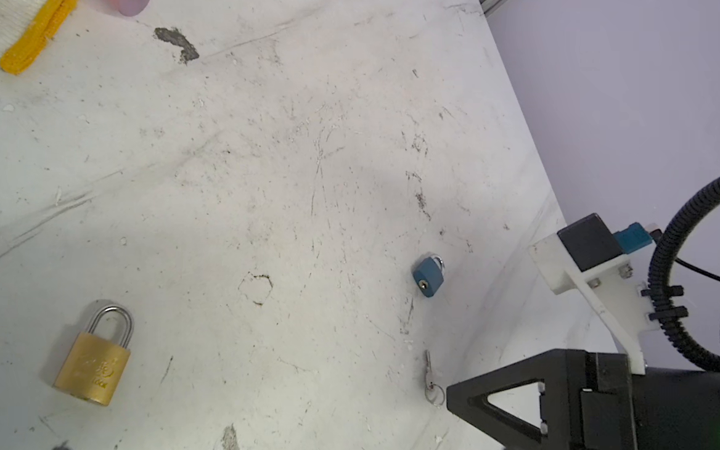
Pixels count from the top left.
From the lens, the point at [691, 143] is about 641 mm away.
The brass padlock seen at [93, 356] lies at roughly 169 mm from the camera.
Between the point at [172, 407] and the point at [548, 67], the one that lies farther from the camera is the point at [548, 67].
Behind the point at [560, 440], at a greater camera distance, sits the point at [527, 145], by 435 mm.
The depth of the point at [648, 44] is 672 mm.
The straight-line distance between the point at [648, 44] and the brass padlock seen at [93, 356] is 781 mm.
Looking through the camera, the point at [343, 247] is about 323 mm away.
